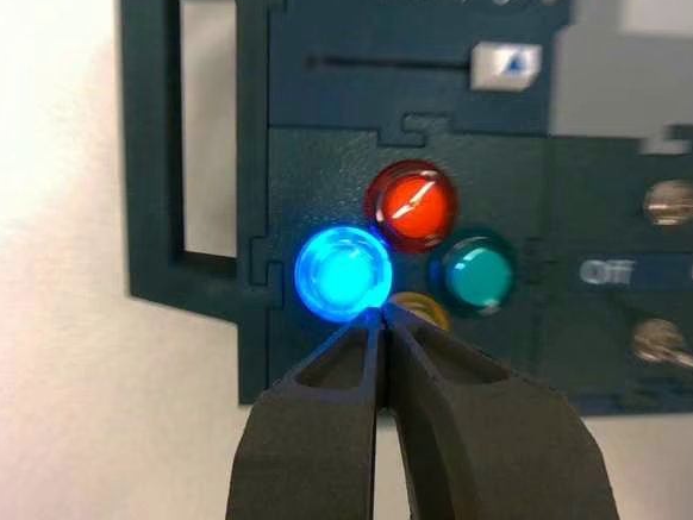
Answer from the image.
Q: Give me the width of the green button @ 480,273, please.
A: approximately 2.3cm
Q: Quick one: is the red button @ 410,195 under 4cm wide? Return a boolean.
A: true
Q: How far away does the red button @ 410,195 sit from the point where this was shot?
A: approximately 17.1cm
